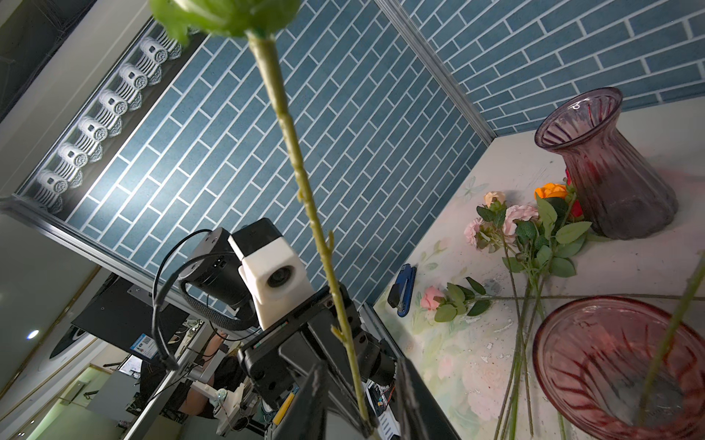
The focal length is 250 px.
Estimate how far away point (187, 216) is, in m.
0.70
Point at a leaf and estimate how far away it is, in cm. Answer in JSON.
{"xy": [571, 231], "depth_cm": 41.5}
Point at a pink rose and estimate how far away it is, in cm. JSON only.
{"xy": [525, 213], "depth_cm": 51.9}
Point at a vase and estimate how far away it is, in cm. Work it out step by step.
Position in the image: (628, 199)
Endpoints: (569, 100), (642, 237)
Size in the image = √((642 - 569)² + (237 - 100)²) = 155 px
Real size ≈ 22.9 cm
Distance = focal length · real size / size in the image = 250 · 22.9 / 155 = 36.9 cm
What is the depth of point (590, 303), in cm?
20.9
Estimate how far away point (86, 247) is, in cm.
63.3
